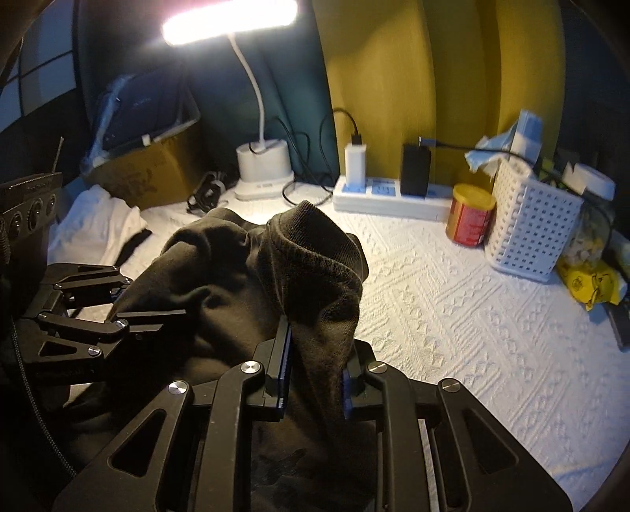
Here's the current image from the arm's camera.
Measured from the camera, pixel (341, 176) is 36.4 cm away.
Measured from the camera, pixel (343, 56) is 23.7 cm away.
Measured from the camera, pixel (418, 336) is 17.8 cm away.
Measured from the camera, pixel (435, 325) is 18.4 cm away.
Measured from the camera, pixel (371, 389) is 7.1 cm away.
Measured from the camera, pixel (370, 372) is 7.5 cm away.
